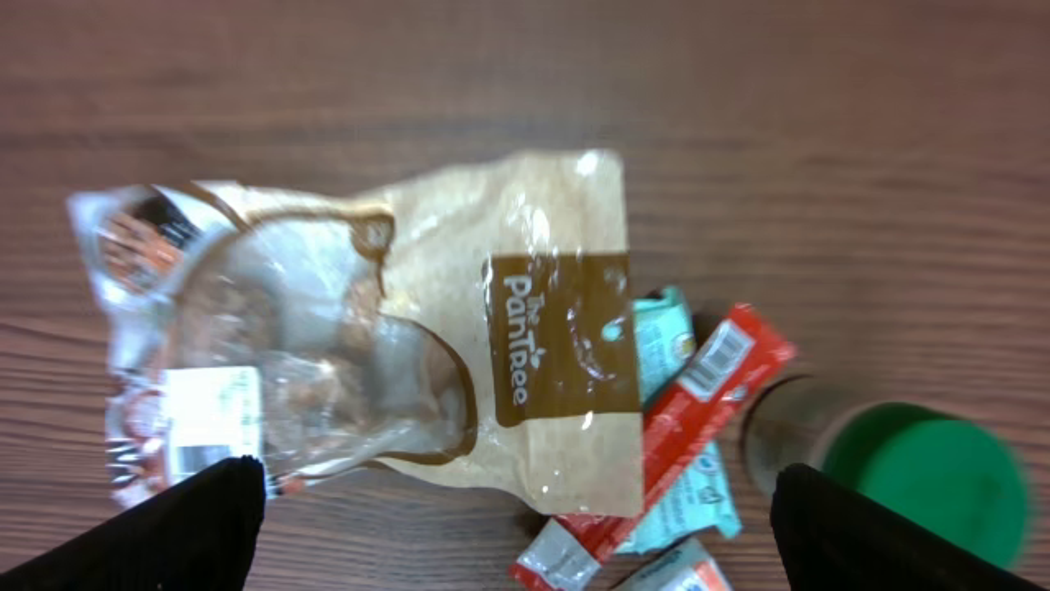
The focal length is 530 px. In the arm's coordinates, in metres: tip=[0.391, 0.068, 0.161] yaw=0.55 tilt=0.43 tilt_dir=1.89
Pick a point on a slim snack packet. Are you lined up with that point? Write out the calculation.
Slim snack packet: pixel (745, 352)
Where the gripper would land: (491, 375)
Offset right in the image ≈ 0.107 m
Offset up in the image ≈ 0.010 m
Image right, in the arm's axes = (cos(yaw), sin(yaw)) = (cos(0.55), sin(0.55)) = (0.853, 0.523)
Image up, in the arm's axes = (-sin(yaw), cos(yaw)) = (-0.523, 0.853)
Move = offset right * image right + offset up * image up = 0.107 * (0.853, 0.523) + 0.010 * (-0.523, 0.853) = (0.086, 0.064) m
Goal = tip + move = (0.391, 0.068) + (0.086, 0.064) = (0.477, 0.132) m
Length of the move = sqrt(0.086^2 + 0.064^2) = 0.107 m
Lined up (within 0.02 m)? 0.107 >= 0.02, so no
